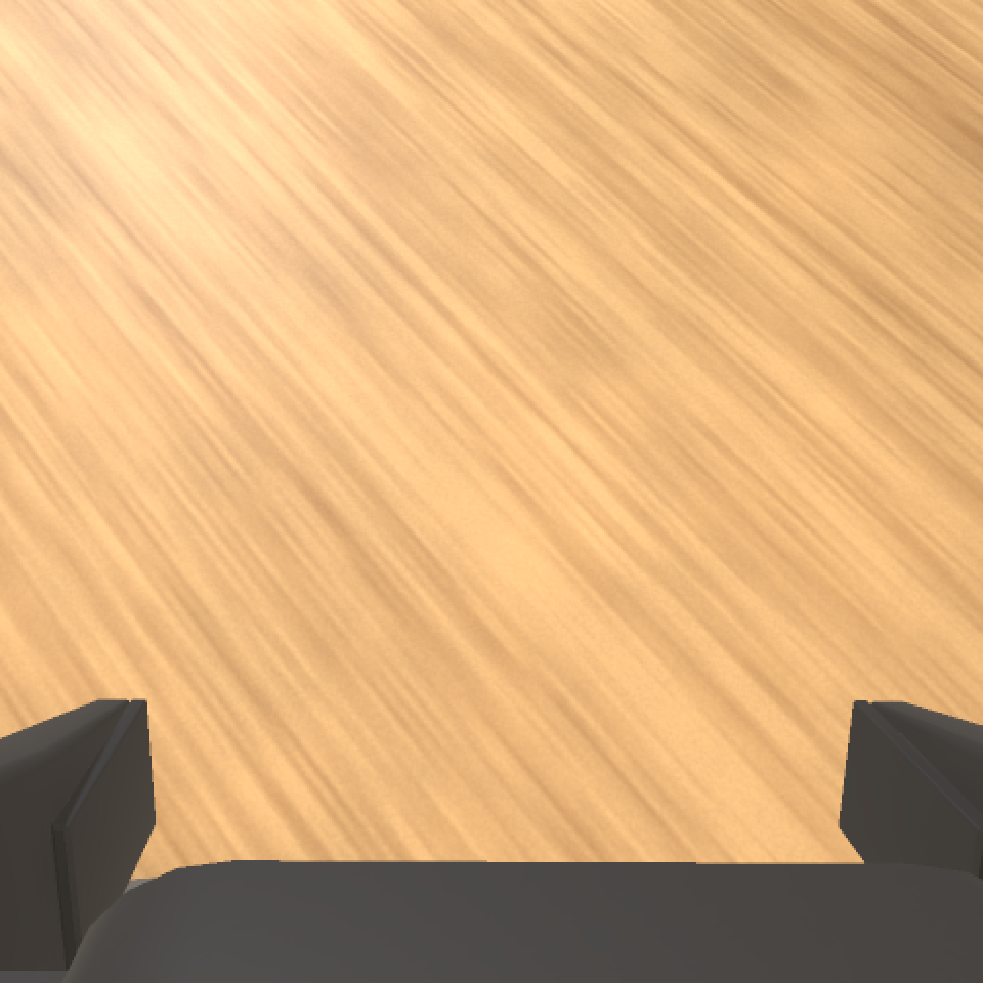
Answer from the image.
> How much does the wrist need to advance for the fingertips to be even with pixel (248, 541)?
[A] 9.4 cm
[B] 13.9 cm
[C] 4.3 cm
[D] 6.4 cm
D
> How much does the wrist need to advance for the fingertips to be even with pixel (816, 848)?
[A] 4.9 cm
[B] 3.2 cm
B
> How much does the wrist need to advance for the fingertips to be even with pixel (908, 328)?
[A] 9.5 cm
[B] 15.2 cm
A
